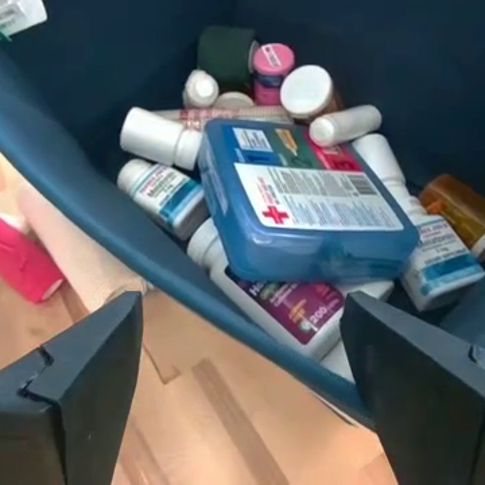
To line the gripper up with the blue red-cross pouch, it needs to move 0.058 meters to the right.
